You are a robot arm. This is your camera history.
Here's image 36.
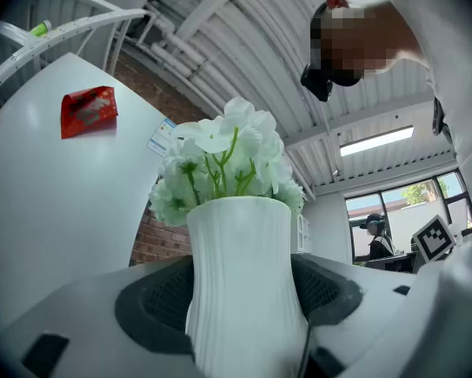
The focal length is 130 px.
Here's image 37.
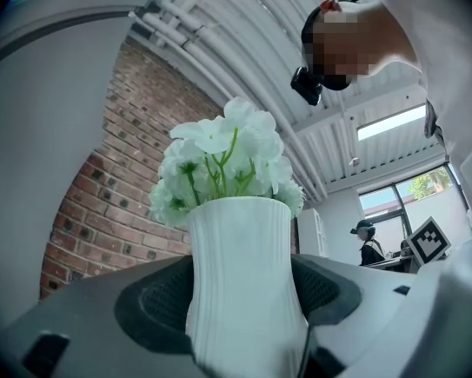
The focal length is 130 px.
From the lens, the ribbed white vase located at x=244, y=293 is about 2.1 inches away.
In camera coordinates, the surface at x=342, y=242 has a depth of 80.6 inches.
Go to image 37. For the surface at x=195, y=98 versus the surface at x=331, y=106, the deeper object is the surface at x=331, y=106.
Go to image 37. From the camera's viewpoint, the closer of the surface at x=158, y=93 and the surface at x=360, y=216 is the surface at x=158, y=93.
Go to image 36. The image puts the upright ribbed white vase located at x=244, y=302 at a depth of 2.1 inches.
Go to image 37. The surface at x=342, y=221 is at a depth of 87.7 inches.
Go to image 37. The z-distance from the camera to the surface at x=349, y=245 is 76.3 inches.
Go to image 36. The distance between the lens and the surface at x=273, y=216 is 2.8 inches.
